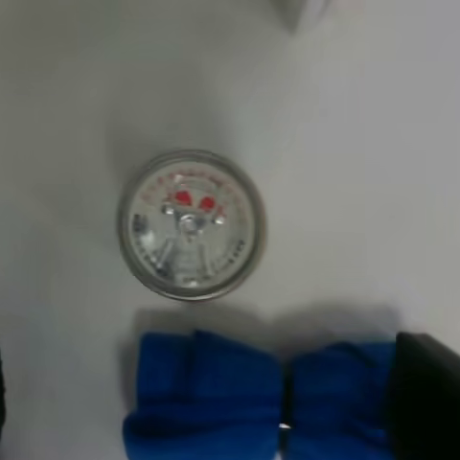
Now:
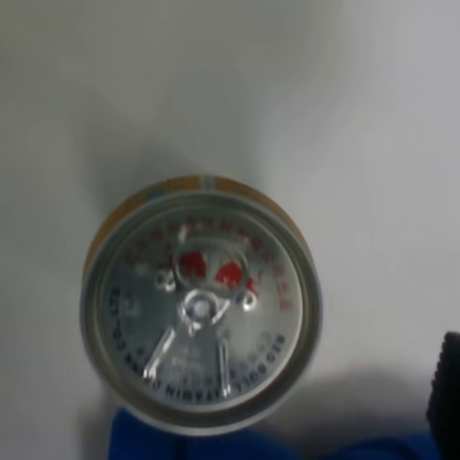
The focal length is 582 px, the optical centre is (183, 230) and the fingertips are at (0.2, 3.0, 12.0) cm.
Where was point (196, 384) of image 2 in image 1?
[190, 271]
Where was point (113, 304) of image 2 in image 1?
[136, 224]
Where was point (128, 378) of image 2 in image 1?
[148, 269]
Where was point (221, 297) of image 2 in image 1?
[203, 218]
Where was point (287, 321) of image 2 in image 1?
[245, 231]
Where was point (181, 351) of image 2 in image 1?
[180, 251]
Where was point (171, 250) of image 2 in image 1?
[169, 190]
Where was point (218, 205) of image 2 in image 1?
[197, 160]
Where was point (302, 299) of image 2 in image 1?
[253, 217]
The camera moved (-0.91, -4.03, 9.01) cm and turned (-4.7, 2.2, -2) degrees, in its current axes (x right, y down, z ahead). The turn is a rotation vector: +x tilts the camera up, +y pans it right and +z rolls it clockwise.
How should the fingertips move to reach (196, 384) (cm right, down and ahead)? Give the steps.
Match in image 1: (190, 271)
Lens distortion: small
With the camera's turn undone = (190, 271) rotated by (4.7, -2.2, 2) degrees = (167, 223)
Parallax in y = 223 − 384 = -161 px
Pixels from centre = 223 − 230 = -7 px
Depth = (focal length × move down − pixels from centre × move ahead) / parallax = (582 × (-4.03) − (-7) × 9.01) / (-161) = (-2345.46 − (-63.07)) / (-161) = -2282.39 / (-161) = 14.2 cm
Right of the camera = (x − centre x) × depth / focal length = (196 − 183) × 14.2 / 582 = 0.3 cm
Down from the camera = (y − centre y) × depth / focal length = (384 − 230) × 14.2 / 582 = 3.8 cm
Offset = (right, down, depth) − fingertips = (0.3, 3.8, 14.2) − (0.2, 3.0, 12.0) = (0.1, 0.8, 2.2) cm
Would the fingertips close on that exact spot? no
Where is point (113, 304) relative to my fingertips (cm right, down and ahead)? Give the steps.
Match in image 1: (136, 224)
Lens distortion: small
With the camera's turn undone = (136, 224) rotated by (4.7, -2.2, 2) degrees = (114, 174)
Parallax in y = 174 − 304 = -130 px
Pixels from centre = 174 − 230 = -56 px
Depth = (focal length × move down − pixels from centre × move ahead) / parallax = (582 × (-4.03) − (-56) × 9.01) / (-130) = (-2345.46 − (-504.56)) / (-130) = -1840.9 / (-130) = 14.2 cm
Right of the camera = (x − centre x) × depth / focal length = (113 − 183) × 14.2 / 582 = -1.7 cm
Down from the camera = (y − centre y) × depth / focal length = (304 − 230) × 14.2 / 582 = 1.8 cm
Offset = (right, down, depth) − fingertips = (-1.7, 1.8, 14.2) − (0.2, 3.0, 12.0) = (-1.9, -1.2, 2.2) cm
Would the fingertips close on that exact spot? no
